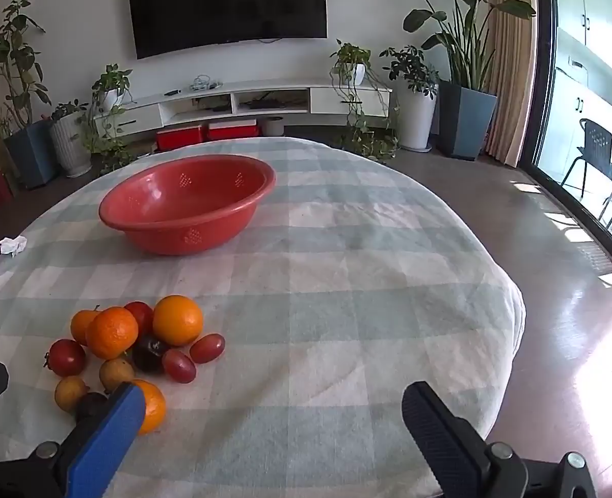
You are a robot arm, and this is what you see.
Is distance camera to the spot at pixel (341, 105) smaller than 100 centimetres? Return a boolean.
False

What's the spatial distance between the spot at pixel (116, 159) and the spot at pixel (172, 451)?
2269 millimetres

